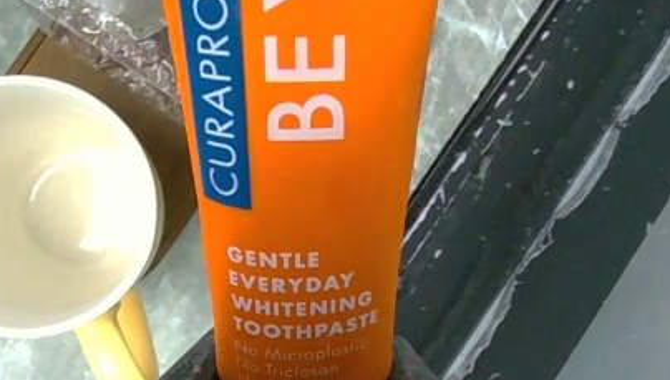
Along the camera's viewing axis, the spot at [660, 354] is 40.3 centimeters out.
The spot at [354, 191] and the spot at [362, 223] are 0.5 centimeters apart.
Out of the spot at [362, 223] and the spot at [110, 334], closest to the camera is the spot at [362, 223].
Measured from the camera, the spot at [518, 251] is 38.8 centimeters away.
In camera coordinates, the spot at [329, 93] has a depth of 8.5 centimeters.
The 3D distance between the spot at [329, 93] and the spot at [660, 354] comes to 38.4 centimeters.
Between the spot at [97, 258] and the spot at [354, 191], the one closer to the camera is the spot at [354, 191].
